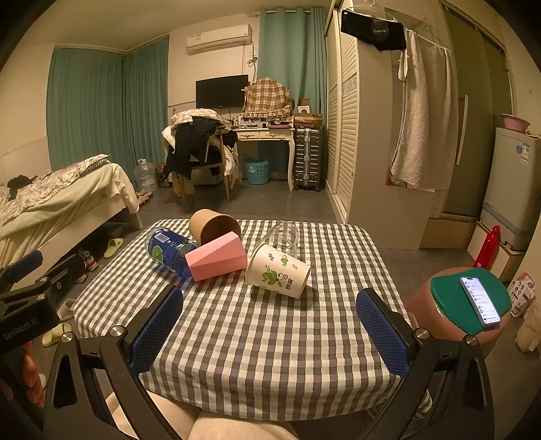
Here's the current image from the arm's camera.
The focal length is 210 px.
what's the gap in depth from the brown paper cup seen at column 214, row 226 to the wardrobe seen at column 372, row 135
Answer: 58.1 centimetres
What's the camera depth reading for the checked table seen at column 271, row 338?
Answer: 23.7 centimetres
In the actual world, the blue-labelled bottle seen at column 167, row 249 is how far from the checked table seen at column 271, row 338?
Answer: 21.9 centimetres
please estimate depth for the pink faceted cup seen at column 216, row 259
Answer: 32.0 centimetres
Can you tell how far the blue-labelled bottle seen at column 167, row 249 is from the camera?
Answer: 32.1 centimetres
